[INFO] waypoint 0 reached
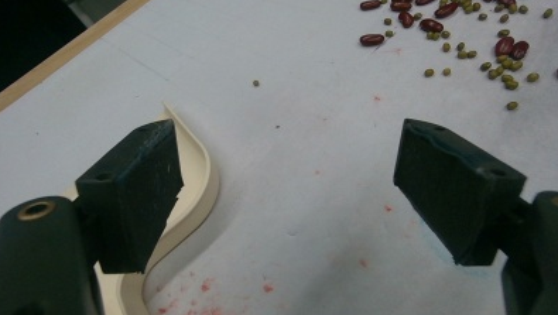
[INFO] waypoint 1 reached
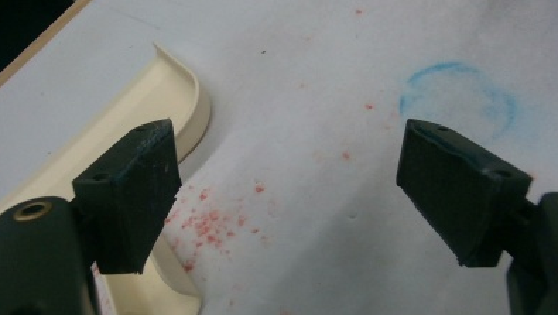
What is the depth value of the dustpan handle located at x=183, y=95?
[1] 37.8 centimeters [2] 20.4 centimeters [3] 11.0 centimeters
[2] 20.4 centimeters
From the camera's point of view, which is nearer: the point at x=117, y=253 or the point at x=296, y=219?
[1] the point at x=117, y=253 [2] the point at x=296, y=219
[1] the point at x=117, y=253
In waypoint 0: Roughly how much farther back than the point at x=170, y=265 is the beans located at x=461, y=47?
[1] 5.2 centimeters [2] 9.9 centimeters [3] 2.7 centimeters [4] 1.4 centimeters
[3] 2.7 centimeters
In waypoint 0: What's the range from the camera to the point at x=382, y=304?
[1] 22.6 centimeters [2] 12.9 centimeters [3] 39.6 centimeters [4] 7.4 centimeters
[2] 12.9 centimeters
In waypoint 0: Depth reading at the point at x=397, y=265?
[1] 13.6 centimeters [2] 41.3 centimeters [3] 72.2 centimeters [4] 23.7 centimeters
[1] 13.6 centimeters
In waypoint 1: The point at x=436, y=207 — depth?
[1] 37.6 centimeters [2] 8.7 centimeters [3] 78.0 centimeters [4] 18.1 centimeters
[2] 8.7 centimeters
